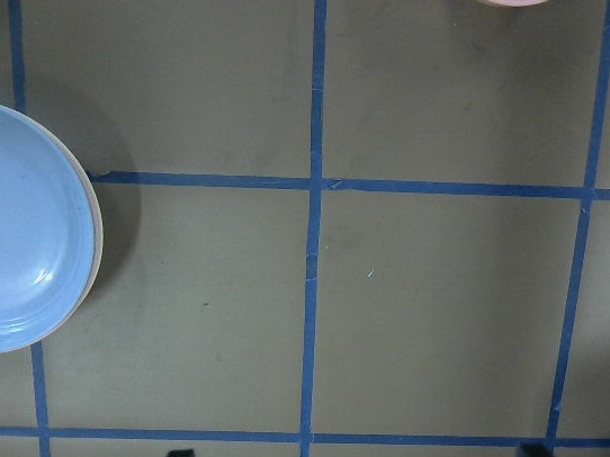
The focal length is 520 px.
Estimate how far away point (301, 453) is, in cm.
49.8
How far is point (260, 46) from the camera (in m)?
0.425
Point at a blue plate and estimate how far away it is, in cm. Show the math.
Position in the image: (8, 225)
Edge pixels: (27, 117), (27, 346)
Span in pixels = 346 - 117 = 229 px
Real span ≈ 18.2 cm
Depth = focal length * real span / span in pixels = 520 * 18.2 / 229 = 41.3 cm
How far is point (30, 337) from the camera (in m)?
0.432
